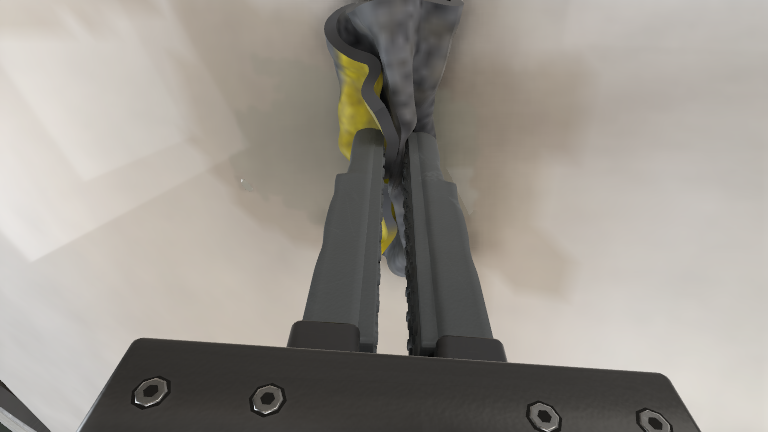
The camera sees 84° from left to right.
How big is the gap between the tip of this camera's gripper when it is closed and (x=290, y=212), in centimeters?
7.9

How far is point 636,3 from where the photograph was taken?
0.129 m

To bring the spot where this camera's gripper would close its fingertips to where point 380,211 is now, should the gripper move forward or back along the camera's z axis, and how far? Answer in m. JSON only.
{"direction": "back", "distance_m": 0.051}

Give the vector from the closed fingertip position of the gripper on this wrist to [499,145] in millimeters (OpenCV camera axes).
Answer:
(41, -2, 0)

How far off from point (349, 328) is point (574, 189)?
0.413ft

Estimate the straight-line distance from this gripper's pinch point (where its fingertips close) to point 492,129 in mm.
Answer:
39

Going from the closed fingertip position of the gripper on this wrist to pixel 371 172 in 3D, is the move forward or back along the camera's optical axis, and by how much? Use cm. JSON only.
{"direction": "back", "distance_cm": 3.6}

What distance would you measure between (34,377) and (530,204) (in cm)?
57.9

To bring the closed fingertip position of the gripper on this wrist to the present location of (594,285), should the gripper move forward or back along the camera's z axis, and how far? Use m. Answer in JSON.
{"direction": "forward", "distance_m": 0.024}

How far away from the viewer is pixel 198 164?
0.723 feet

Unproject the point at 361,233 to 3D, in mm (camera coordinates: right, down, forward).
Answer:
(-6, 4, 104)

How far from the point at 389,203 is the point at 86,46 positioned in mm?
163

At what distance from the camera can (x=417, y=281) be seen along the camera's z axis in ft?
0.306

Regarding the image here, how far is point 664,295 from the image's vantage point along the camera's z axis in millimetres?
182

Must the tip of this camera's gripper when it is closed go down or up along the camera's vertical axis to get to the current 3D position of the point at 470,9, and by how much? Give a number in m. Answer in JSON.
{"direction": "up", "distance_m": 0.044}

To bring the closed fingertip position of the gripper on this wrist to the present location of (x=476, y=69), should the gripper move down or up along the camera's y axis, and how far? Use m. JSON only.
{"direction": "up", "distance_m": 0.027}

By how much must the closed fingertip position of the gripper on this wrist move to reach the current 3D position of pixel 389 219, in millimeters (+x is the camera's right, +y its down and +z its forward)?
(-2, 27, 7)

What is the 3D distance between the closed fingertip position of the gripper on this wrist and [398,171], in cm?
1.4

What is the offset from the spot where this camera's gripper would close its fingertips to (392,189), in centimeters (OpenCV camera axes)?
(-0.1, 1.6, -0.6)

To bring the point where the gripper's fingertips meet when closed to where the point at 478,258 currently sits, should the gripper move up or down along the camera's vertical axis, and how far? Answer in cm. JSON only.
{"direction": "down", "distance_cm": 4.6}
